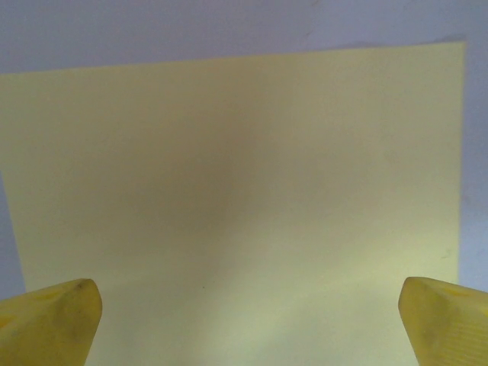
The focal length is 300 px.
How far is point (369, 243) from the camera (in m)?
0.139
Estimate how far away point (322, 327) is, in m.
0.144
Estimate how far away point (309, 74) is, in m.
0.125
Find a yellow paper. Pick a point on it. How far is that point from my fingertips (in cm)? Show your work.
Where the fingertips would meet: at (249, 294), depth ≈ 9.4 cm
Yellow paper: at (249, 205), depth ≈ 13.1 cm
Forward = object depth - fingertip depth = 13.1 - 9.4 = 3.7 cm
Right of the fingertips ≈ 0.1 cm
Down from the fingertips ≈ -2.5 cm
Total distance = √(forward² + right² + down²) = √(3.7² + 0.1² + (-2.5)²) = 4.5 cm
